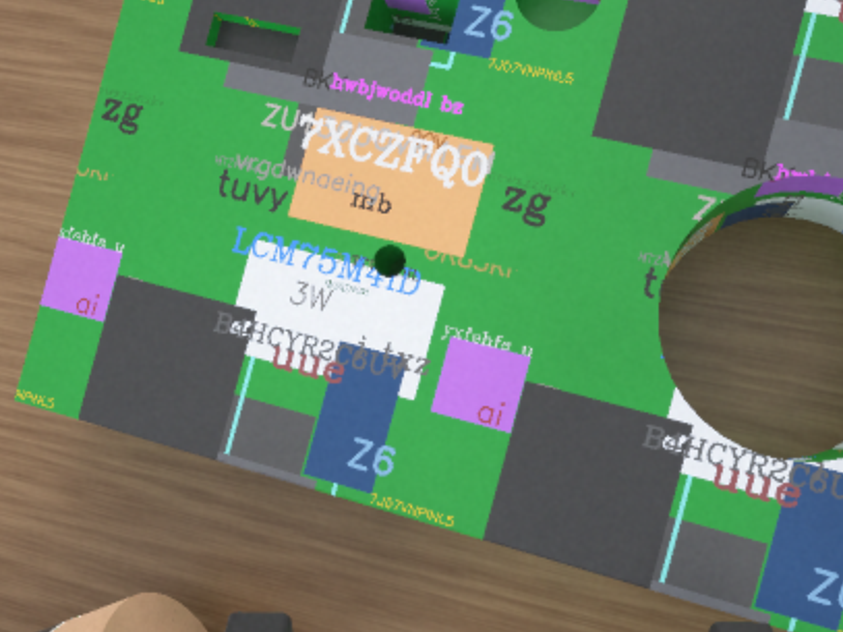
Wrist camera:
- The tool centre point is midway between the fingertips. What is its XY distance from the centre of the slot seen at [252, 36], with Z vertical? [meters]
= 0.131
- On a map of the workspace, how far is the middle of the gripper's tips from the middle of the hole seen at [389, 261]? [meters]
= 0.075
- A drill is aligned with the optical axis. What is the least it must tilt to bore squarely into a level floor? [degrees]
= 15
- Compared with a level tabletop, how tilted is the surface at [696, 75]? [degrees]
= 0
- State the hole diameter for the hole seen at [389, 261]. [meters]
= 0.007
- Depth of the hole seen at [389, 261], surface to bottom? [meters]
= 0.013
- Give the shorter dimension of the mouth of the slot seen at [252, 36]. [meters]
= 0.007
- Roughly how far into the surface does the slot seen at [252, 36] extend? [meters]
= 0.004
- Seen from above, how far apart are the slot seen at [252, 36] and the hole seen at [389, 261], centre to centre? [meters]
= 0.057
